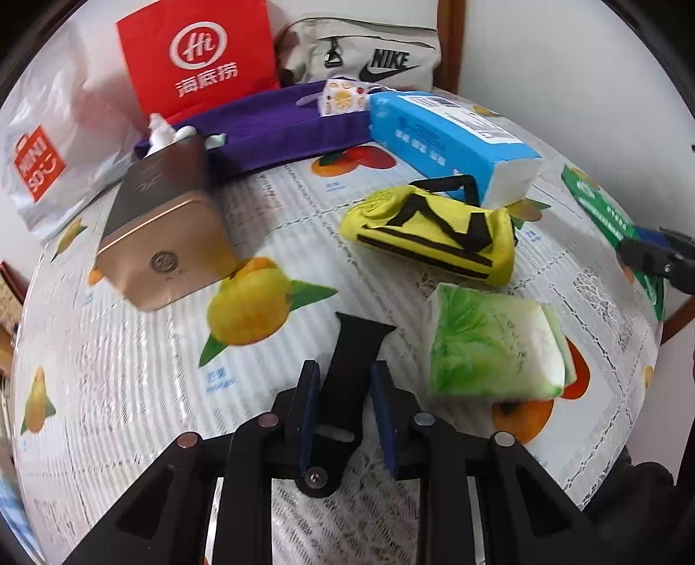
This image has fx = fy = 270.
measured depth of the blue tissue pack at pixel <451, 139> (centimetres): 16
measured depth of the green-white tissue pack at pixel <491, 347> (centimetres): 10
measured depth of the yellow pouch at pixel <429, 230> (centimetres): 14
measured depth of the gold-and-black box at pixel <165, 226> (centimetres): 11
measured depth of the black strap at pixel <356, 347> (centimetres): 13
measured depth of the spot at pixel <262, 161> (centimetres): 22
